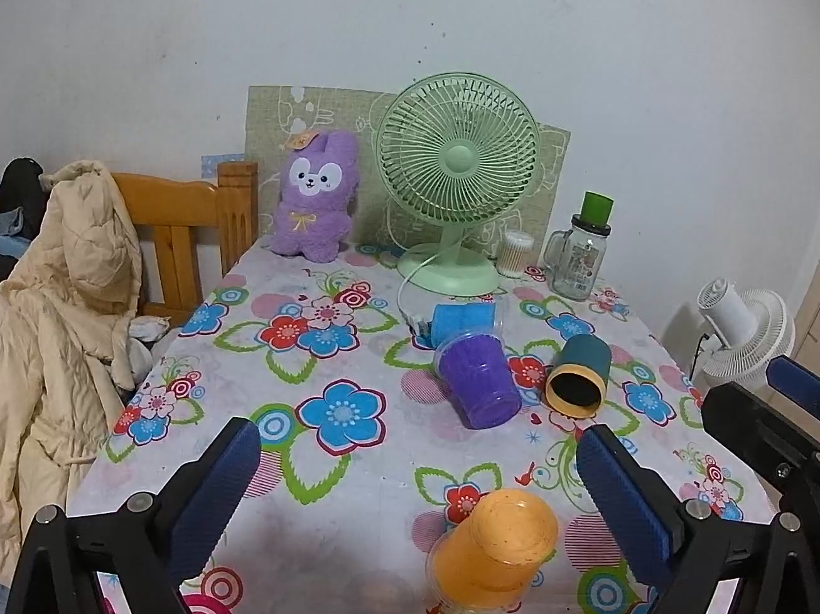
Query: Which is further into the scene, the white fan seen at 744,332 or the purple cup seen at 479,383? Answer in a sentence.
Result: Out of the white fan seen at 744,332 and the purple cup seen at 479,383, the one further from the camera is the white fan.
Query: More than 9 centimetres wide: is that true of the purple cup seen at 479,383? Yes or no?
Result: No.
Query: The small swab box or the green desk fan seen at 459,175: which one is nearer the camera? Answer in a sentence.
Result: When the small swab box and the green desk fan seen at 459,175 are compared by distance to the camera, the closer is the green desk fan.
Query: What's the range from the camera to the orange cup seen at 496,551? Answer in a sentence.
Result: The camera sees the orange cup seen at 496,551 at a depth of 17.5 centimetres.
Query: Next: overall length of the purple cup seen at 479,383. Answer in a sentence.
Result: The maximum extent of the purple cup seen at 479,383 is roughly 9.7 centimetres.
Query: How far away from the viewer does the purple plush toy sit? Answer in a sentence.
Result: The purple plush toy is at a depth of 59.3 centimetres.
